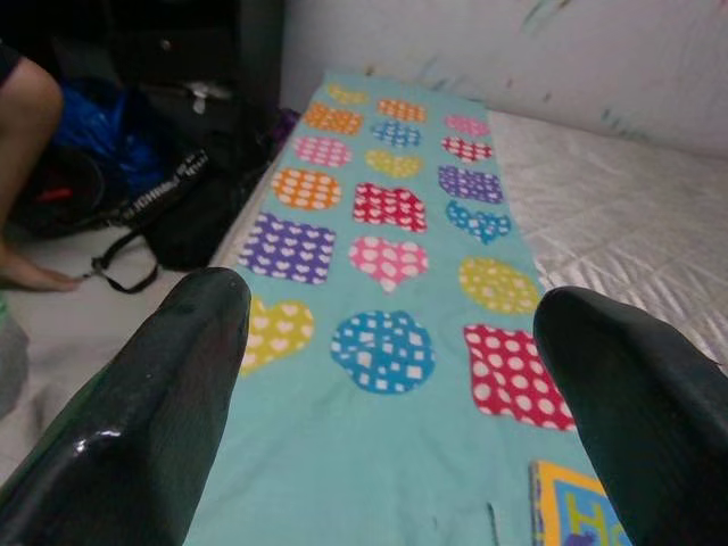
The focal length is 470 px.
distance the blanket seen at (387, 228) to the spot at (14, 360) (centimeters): 80.4
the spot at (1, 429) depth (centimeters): 82.8
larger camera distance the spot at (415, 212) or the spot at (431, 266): spot at (415, 212)
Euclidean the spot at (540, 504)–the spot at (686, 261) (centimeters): 67.7
